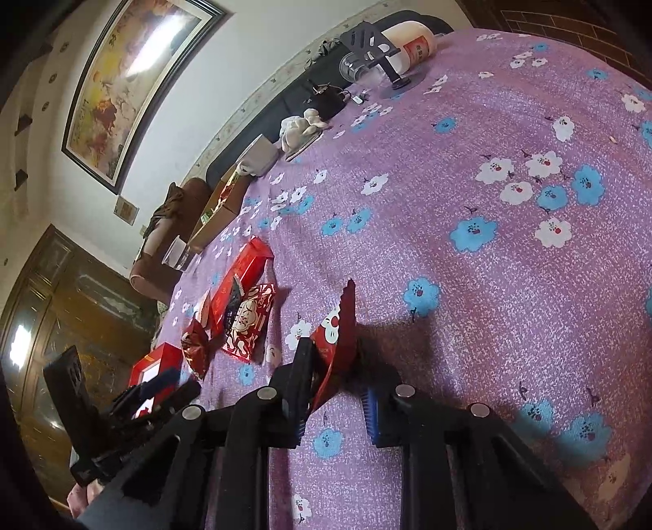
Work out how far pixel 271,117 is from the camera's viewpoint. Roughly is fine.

120 centimetres.

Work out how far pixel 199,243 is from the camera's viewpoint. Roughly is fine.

51 centimetres.

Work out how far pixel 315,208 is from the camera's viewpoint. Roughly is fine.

24 centimetres.

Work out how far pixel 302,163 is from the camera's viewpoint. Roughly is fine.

33 centimetres.

